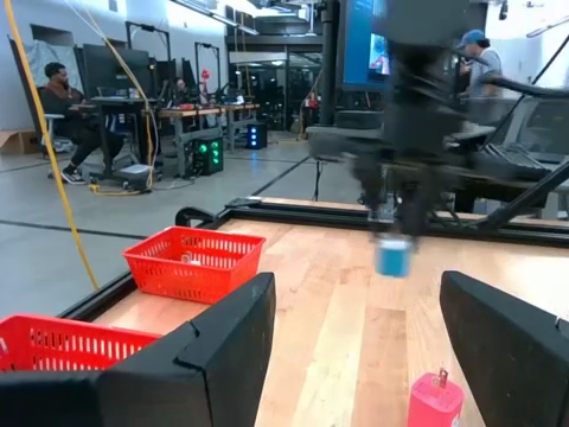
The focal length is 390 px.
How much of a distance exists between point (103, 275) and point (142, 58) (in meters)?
2.700

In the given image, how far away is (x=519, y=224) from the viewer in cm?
72.2

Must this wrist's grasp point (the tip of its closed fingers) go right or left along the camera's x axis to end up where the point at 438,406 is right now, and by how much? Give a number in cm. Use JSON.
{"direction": "right", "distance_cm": 9.4}

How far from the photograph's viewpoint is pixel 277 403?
0.329 m

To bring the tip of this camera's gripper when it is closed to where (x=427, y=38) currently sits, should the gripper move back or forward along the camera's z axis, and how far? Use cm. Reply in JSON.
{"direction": "forward", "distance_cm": 15.1}

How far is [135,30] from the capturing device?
4771 mm

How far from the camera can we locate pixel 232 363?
72 mm

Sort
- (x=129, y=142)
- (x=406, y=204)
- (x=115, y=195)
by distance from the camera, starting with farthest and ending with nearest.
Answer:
(x=129, y=142) → (x=115, y=195) → (x=406, y=204)

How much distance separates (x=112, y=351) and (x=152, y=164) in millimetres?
4410

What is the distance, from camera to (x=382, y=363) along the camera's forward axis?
373 mm

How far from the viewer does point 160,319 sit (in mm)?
461

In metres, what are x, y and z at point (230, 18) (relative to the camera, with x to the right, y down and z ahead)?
(-0.693, -2.555, 5.130)

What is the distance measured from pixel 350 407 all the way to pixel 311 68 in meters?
5.131

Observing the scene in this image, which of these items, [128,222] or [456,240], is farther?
[128,222]

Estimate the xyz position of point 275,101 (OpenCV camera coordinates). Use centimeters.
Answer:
(-10.6, -151.1, 524.1)

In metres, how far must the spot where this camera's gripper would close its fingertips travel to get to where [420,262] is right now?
0.532

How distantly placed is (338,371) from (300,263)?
252 millimetres

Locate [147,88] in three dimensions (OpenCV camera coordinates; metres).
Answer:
(-1.452, -1.338, 4.269)

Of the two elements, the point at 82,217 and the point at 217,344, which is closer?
the point at 217,344

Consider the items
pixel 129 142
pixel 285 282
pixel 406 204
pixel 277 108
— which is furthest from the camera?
pixel 277 108

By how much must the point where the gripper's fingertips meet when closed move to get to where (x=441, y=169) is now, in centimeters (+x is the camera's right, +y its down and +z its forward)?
(11.3, -5.8, 20.8)

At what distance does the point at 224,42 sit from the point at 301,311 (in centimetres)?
535.9

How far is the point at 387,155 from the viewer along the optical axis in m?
0.330

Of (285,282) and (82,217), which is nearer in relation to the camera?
(285,282)

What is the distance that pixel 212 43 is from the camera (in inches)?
203.98

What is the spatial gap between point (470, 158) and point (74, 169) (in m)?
4.859

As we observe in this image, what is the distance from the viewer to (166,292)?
51.7 centimetres
